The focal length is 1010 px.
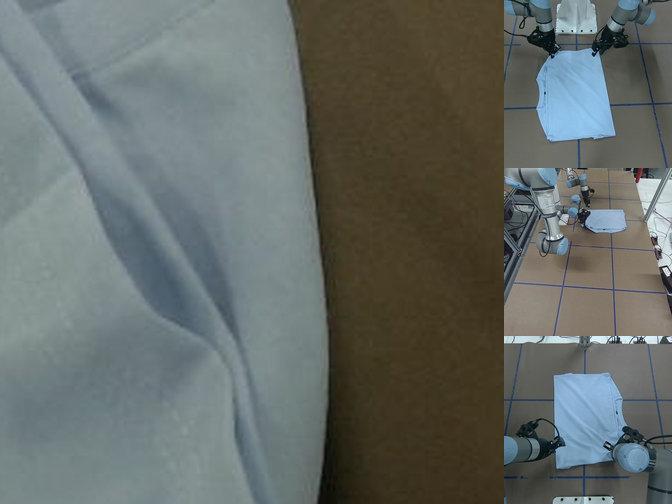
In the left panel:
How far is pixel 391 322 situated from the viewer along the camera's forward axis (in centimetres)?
19.9

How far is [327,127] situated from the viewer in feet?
0.67

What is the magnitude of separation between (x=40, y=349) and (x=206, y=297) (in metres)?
0.03

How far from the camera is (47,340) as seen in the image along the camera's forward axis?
193 mm

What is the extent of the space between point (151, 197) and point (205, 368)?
0.04 m

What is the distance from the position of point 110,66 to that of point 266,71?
32 mm

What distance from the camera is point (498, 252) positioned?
0.20 meters

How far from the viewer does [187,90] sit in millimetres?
206

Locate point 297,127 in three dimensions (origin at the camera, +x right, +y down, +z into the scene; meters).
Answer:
(0.009, -0.025, 0.204)

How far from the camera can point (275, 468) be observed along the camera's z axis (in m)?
0.18

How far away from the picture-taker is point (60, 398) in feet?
0.63

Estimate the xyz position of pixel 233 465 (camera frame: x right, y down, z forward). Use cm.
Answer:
(-0.3, 3.7, 17.8)

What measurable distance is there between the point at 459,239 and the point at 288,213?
3.3 cm

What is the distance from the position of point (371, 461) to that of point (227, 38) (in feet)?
0.29

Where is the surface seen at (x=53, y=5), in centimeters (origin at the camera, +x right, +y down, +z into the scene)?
(-4.2, -5.2, 20.9)

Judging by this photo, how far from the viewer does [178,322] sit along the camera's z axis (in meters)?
0.19

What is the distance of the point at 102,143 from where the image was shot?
0.671 ft

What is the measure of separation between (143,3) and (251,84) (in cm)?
2.9
